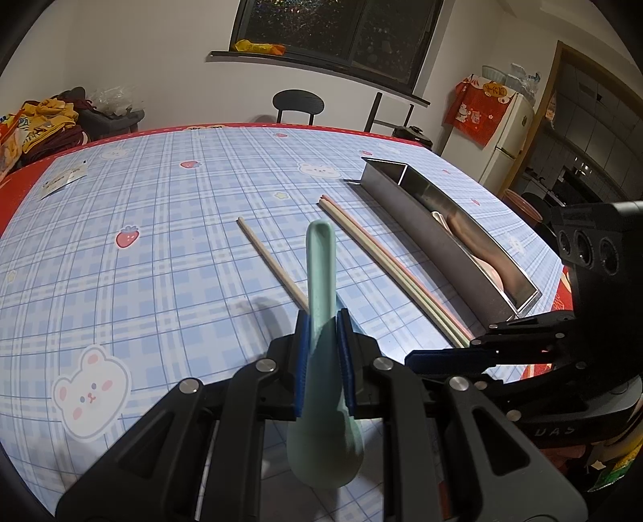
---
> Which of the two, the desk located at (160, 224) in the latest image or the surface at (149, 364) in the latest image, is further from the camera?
desk located at (160, 224) in the latest image
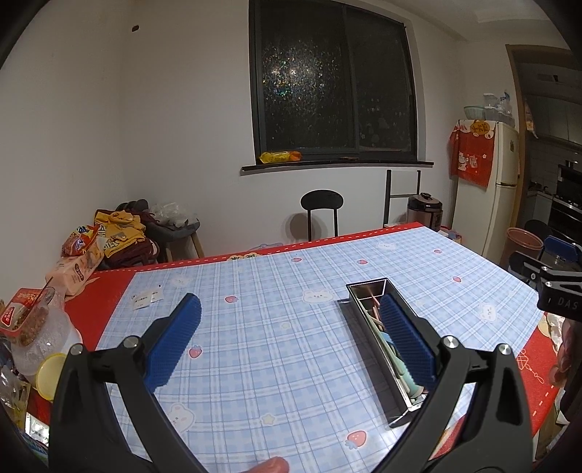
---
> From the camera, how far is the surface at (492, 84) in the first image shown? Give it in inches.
46.7
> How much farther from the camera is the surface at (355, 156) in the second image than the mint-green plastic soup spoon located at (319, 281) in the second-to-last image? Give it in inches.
54.3
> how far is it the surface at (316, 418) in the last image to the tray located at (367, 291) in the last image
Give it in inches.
11.2
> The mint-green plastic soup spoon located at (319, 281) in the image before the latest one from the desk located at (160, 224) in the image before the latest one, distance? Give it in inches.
6.7
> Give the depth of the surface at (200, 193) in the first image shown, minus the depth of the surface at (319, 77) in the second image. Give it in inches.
-41.2
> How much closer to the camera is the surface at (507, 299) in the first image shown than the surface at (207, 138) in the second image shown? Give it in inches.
39.1
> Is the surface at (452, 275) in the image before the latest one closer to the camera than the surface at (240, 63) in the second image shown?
Yes.
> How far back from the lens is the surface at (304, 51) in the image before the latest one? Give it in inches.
40.9
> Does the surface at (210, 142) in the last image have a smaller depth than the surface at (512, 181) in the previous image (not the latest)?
Yes.
